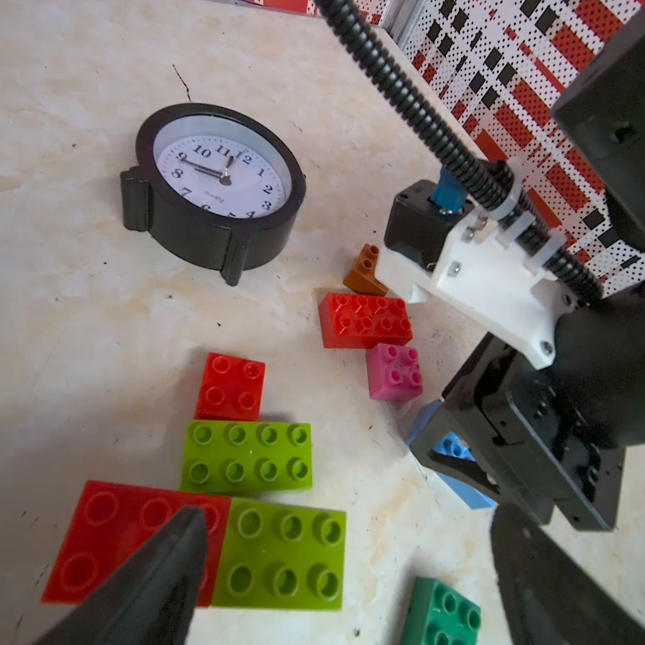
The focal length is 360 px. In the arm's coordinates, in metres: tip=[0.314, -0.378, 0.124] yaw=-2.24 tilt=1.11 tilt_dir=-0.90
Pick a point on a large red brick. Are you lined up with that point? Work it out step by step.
Large red brick: at (104, 531)
Going straight down, the gripper lands at: (287, 541)
Gap right in the picture ≈ -0.060 m
Gap up in the picture ≈ 0.001 m
Picture right, in the arm's axes = (cos(yaw), sin(yaw)) = (cos(-2.24), sin(-2.24)) = (-0.620, -0.784)
Picture up, in the arm's axes = (-sin(yaw), cos(yaw)) = (0.784, -0.620)
Move = gap right × picture right + gap up × picture up = -0.060 × (-0.620, -0.784) + 0.001 × (0.784, -0.620) = (0.038, 0.046) m
Target = tip + move = (0.314, -0.378) + (0.038, 0.046) = (0.352, -0.332) m
Distance to move = √(0.038² + 0.046²) = 0.060 m
Lined up (within 0.02 m)? 0.060 ≥ 0.02, so no
